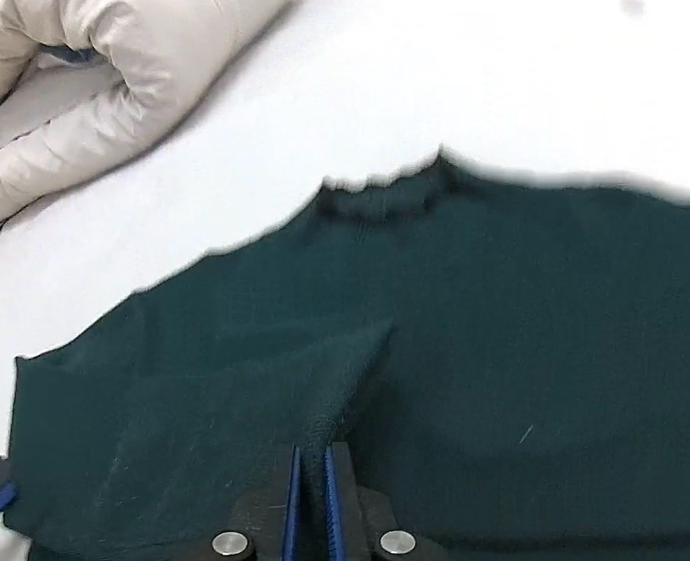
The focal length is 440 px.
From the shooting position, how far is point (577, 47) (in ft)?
1.491

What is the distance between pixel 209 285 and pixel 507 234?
0.243 meters

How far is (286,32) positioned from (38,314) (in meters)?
0.698

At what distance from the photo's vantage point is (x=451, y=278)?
0.951 ft

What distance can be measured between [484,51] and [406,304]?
41.0 centimetres

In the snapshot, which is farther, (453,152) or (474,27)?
(474,27)

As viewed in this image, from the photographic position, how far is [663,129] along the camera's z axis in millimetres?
326

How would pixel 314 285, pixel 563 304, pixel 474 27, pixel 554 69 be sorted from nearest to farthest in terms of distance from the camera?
1. pixel 563 304
2. pixel 314 285
3. pixel 554 69
4. pixel 474 27

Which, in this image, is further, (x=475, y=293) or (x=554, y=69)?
(x=554, y=69)

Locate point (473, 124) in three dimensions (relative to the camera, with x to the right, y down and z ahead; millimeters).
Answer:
(127, -157, 408)

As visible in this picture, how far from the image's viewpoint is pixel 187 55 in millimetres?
498

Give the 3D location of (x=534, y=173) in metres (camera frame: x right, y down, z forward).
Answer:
(0.158, -0.094, 0.341)

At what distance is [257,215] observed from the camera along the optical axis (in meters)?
0.422

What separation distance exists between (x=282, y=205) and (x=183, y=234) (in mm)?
117

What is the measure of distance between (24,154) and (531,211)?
2.606 ft

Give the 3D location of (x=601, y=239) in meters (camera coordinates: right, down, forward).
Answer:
(0.174, -0.034, 0.265)

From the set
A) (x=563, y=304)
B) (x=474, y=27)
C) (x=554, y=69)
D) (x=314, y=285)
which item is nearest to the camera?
(x=563, y=304)

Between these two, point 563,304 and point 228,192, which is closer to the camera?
point 563,304

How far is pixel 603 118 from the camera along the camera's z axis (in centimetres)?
35.9

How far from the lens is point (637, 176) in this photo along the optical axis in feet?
0.999

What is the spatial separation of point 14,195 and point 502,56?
33.49 inches

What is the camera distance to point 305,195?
41.7 centimetres

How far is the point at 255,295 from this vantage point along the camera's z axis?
342mm
